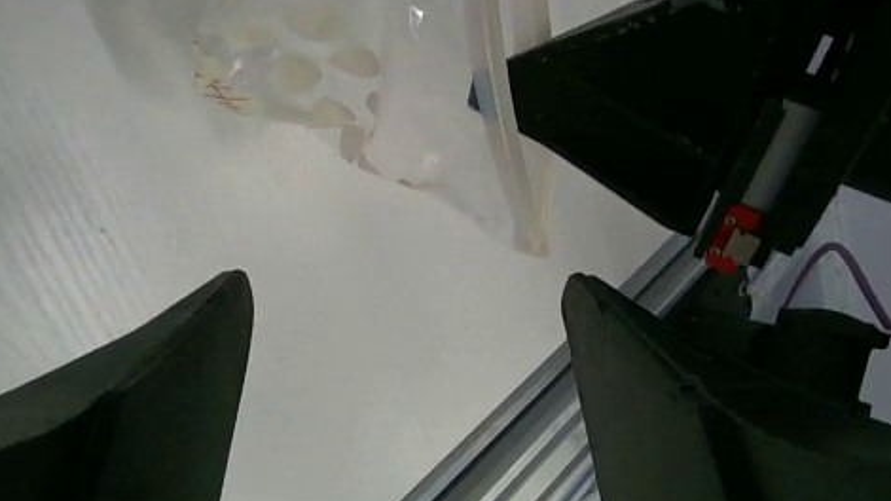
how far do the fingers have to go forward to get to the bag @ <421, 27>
About 9.4 cm, forward only.
